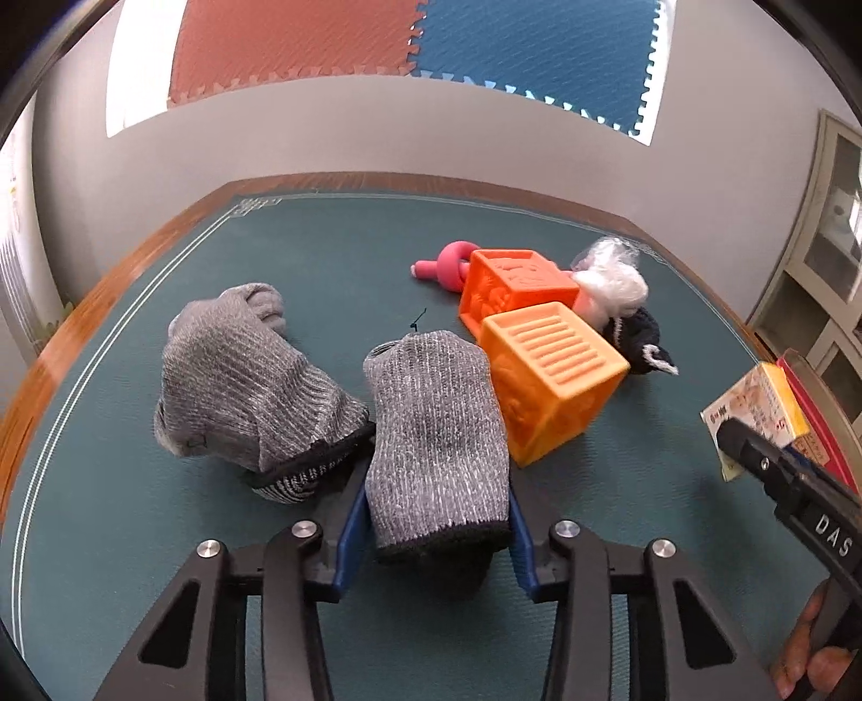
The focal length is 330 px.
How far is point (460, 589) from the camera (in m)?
0.112
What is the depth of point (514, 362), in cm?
13.2
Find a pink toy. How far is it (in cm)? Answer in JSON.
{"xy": [442, 266], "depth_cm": 24.1}
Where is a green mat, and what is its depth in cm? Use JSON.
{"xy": [322, 259], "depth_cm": 27.7}
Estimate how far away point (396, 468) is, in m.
0.093
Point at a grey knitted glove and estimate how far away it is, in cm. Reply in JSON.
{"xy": [436, 431], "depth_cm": 9.8}
